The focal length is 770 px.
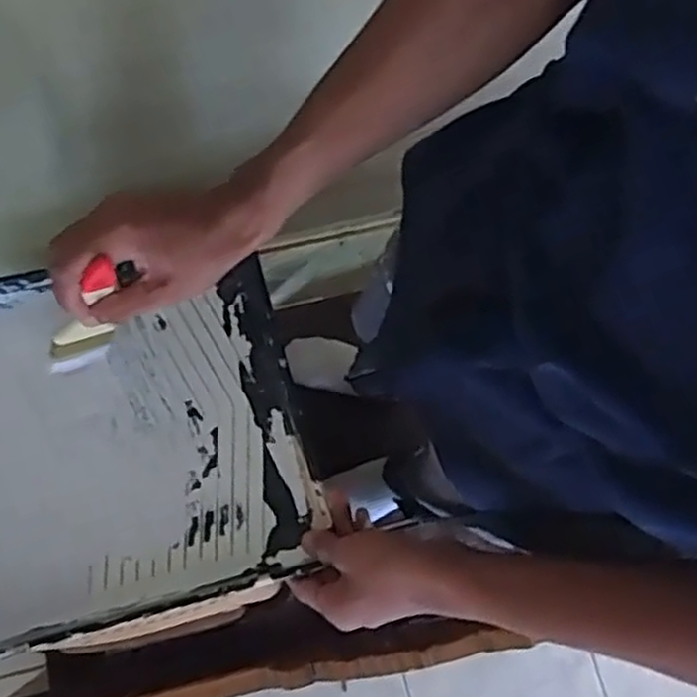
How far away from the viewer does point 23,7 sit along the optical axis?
0.812 metres

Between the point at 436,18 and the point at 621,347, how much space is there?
0.659 feet

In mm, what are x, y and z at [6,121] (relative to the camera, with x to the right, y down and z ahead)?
(-465, -310, 994)

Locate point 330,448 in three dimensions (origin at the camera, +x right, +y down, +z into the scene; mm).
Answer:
(-34, 172, 1329)

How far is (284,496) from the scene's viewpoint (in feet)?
1.972

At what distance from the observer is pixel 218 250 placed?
0.479 metres

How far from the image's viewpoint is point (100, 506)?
589 mm

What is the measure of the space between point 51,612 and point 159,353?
216 millimetres

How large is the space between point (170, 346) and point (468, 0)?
340 mm

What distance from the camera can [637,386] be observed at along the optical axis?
358 mm

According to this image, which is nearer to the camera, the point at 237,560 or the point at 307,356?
the point at 237,560

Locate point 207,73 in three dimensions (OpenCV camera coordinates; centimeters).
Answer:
(-19.4, -37.5, 102.8)

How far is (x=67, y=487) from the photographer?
0.597 m

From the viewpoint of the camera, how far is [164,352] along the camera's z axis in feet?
2.007

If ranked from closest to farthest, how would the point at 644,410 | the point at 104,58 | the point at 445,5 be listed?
the point at 644,410 → the point at 445,5 → the point at 104,58

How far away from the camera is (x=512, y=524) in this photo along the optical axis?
531mm

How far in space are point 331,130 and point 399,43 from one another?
0.201 feet

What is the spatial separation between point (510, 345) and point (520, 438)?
0.063m

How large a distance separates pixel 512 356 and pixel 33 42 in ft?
2.429

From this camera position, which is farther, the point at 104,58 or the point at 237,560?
the point at 104,58

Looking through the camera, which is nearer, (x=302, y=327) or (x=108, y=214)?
(x=108, y=214)

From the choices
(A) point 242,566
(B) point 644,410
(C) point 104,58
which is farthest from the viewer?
(C) point 104,58

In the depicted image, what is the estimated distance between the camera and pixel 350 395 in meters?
1.353
